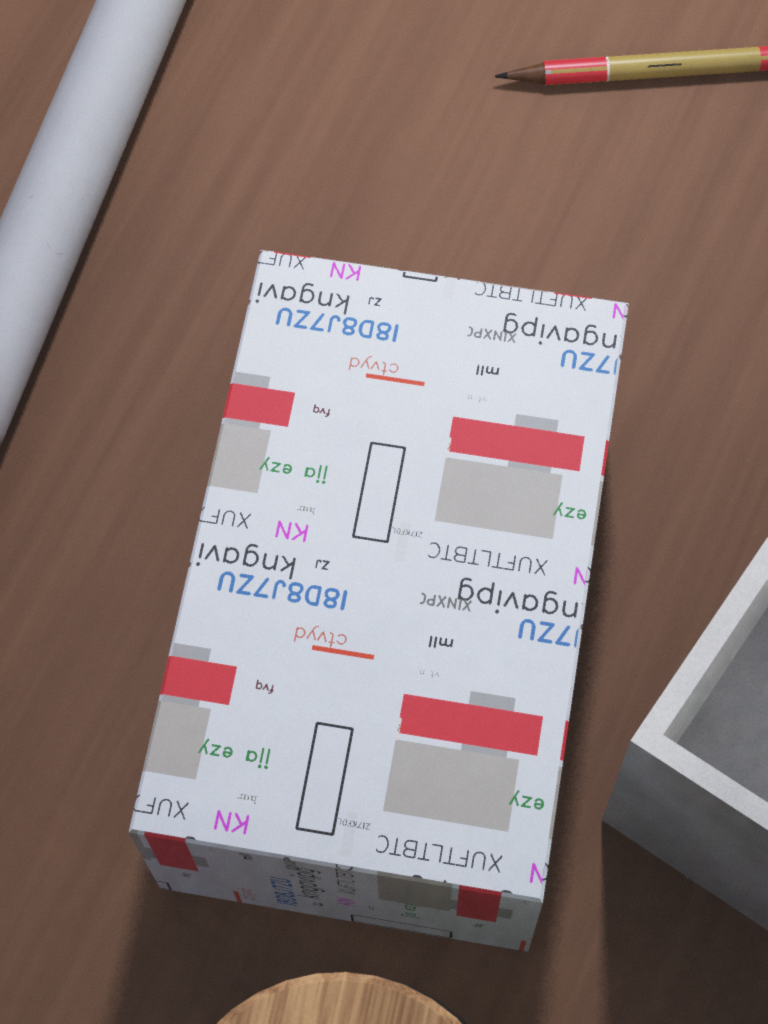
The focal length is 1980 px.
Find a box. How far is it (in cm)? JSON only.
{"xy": [385, 602], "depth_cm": 47.6}
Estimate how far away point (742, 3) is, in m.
0.62
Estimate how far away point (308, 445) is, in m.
0.49
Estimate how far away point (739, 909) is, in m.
0.51
